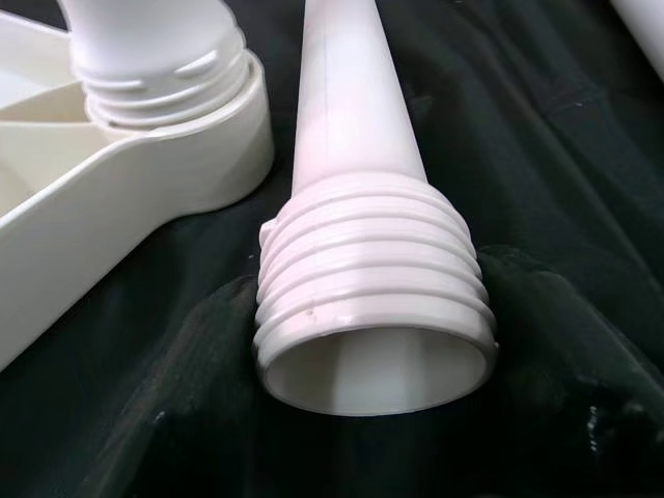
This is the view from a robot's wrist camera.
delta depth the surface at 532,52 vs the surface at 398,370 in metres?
Around 0.093 meters, I think.
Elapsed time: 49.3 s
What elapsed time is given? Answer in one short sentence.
The elapsed time is 49.3 s.
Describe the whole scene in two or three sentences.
A white plastic tube with a ridged, hollow end points toward the camera, with dark gripper fingers on either side of it. To the left, another ridged white part stands in a rounded socket of a white plastic piece. Everything rests on a dark, wrinkled cloth, and part of another white object shows at the upper right edge.
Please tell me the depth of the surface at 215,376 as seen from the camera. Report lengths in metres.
Estimated at 0.061 meters.
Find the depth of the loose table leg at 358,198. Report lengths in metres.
Maybe 0.078 meters.
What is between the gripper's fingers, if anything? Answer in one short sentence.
The ridged, open end of a white tube is between the gripper's dark fingers.
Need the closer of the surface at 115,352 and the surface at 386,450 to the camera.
The surface at 386,450, it seems.
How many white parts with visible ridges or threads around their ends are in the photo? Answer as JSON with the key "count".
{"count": 2}
